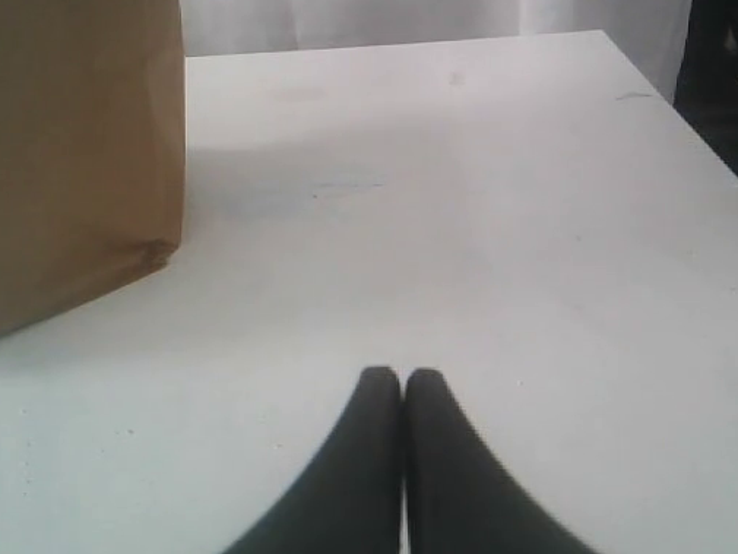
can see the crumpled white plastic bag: N
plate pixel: plate not visible
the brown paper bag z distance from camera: 34.7 centimetres
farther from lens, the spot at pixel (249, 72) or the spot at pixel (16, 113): the spot at pixel (249, 72)
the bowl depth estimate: can't see any bowl
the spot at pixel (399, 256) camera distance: 42.5 centimetres
